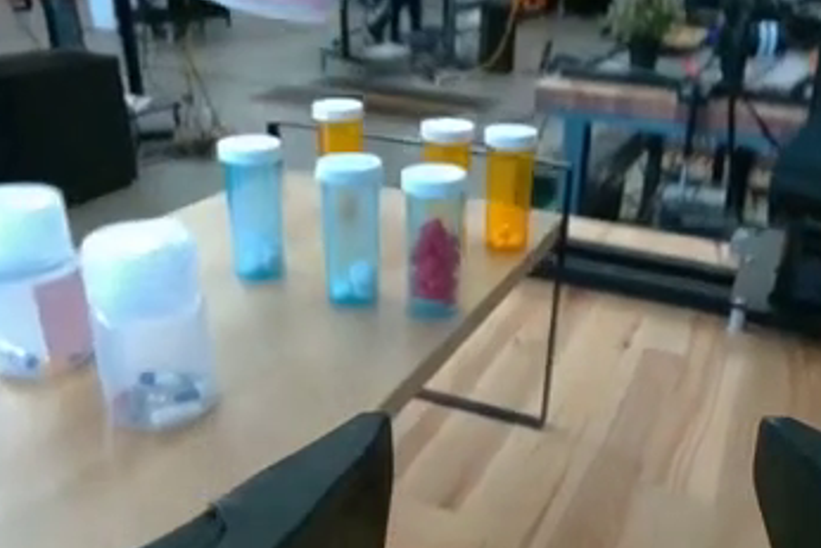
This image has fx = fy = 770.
<question>If the camera wanted to lean toward the white ribbed cap at [10, 214], which way would it lean, right or left?</question>
<answer>Left.</answer>
<question>If the arm adds an item to the left end of the row formed by the white ribbed cap at [10, 214] and the yellowish bottle at [506, 136], which one does it go next to, the yellowish bottle at [506, 136] or the white ribbed cap at [10, 214]?</question>
<answer>The white ribbed cap.</answer>
<question>Would the yellowish bottle at [506, 136] need a longer hook than the white ribbed cap at [10, 214] to pull it in to the camera?</question>
<answer>Yes.</answer>
